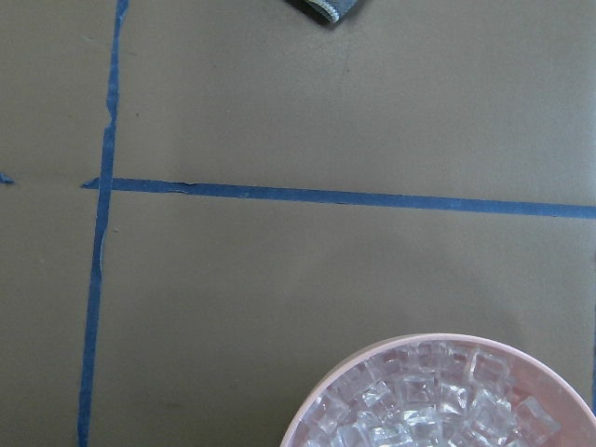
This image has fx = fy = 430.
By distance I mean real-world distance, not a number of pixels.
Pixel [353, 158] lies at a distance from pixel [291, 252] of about 9.1 centimeters.
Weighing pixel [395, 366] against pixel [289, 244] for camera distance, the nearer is pixel [395, 366].
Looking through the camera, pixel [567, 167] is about 34.8 centimeters away.
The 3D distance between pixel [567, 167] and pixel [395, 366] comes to 21.7 centimeters.
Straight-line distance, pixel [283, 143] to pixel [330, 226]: 7.7 centimeters.
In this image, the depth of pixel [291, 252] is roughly 34.5 centimeters.
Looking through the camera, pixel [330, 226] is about 34.6 centimeters away.
